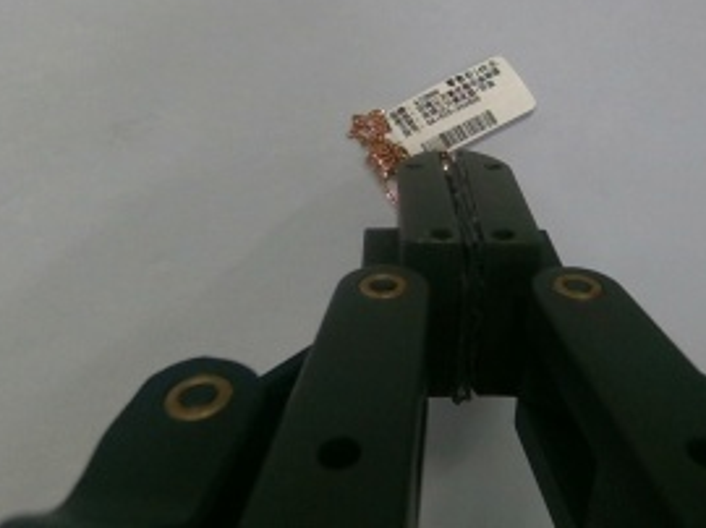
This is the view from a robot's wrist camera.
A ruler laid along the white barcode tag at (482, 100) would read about 1.2 in.
